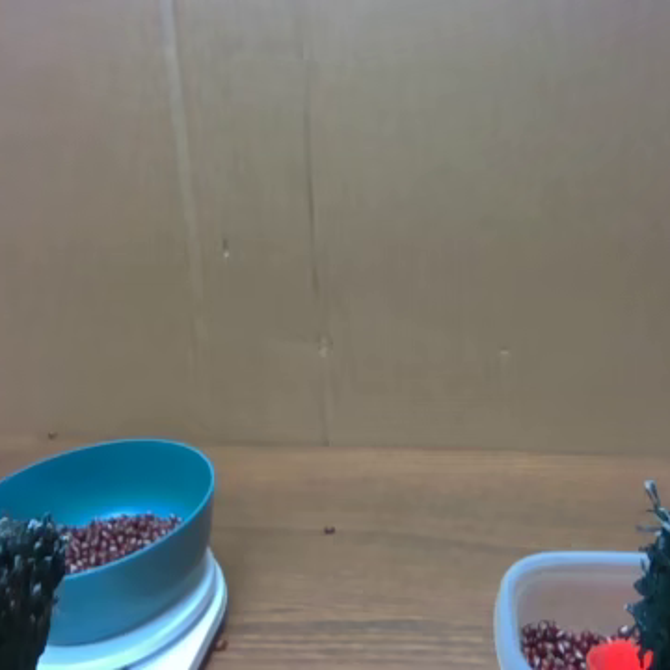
[request] What lateral and vertical jog brings the TCP onto the line toward the scale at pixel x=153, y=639 in centimetres? Just the number. Positive means right and up.
[reply] (-13, -25)
[request] What is the forward (approach-axis) distance from the jaw tips to the blue bowl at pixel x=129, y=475 in centimetres? Just the number.
[reply] 32
[request] tcp to the scale along the approach axis, how far
(in centimetres) Just the number.
[reply] 18
[request] The gripper needs to line up with the blue bowl; what side-to-side move does that take in centimetres? Just the number. Count right as positive.
[reply] -18
